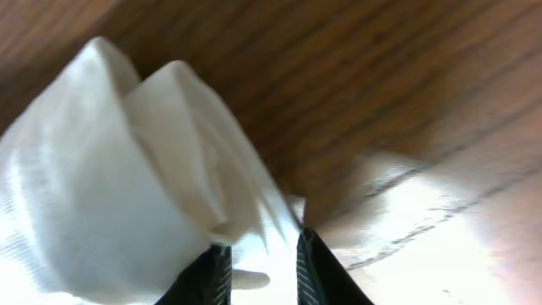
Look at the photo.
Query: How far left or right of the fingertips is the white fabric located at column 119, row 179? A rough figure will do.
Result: 3 cm left to line up with the white fabric located at column 119, row 179.
